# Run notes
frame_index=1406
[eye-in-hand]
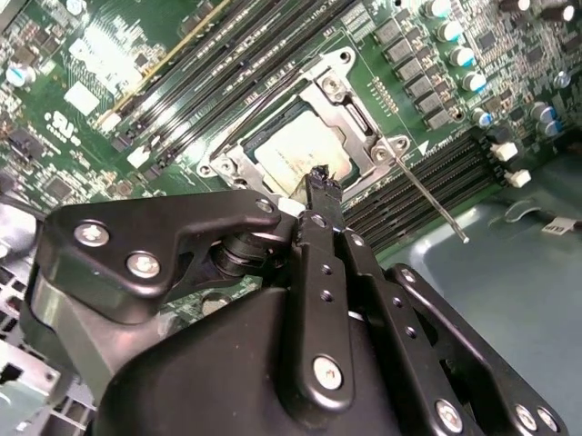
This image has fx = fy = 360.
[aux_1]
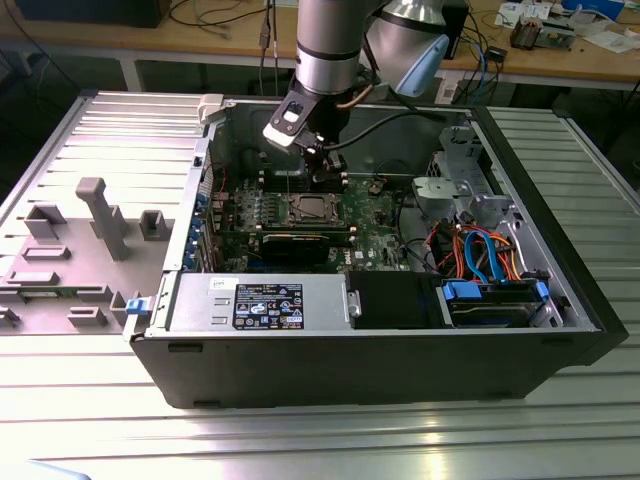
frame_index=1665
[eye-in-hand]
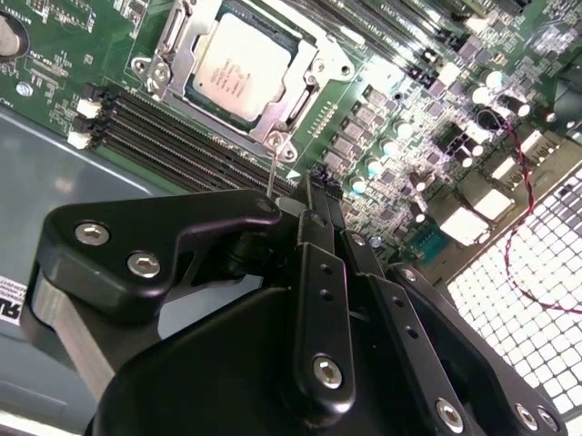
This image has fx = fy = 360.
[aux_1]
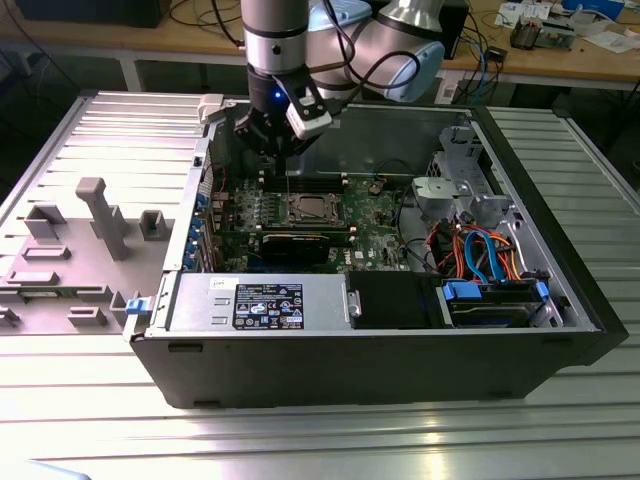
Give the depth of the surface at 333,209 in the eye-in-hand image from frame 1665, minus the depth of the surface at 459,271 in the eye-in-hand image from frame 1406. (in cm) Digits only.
-5.8

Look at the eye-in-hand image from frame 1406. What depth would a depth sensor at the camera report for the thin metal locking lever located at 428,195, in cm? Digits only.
20.4

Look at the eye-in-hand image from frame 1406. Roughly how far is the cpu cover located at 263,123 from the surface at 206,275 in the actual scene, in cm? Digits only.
10.4

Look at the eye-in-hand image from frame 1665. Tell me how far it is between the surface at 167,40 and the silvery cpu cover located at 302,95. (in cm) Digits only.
7.3

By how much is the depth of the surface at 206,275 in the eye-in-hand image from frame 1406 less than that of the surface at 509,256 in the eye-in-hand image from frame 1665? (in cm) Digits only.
7.8

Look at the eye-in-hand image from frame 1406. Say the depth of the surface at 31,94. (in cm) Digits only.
17.9

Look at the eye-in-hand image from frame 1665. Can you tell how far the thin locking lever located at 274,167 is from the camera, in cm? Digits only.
21.8

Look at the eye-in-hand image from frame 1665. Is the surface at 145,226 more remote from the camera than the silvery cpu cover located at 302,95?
no

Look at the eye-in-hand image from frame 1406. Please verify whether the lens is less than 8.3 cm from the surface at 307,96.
no

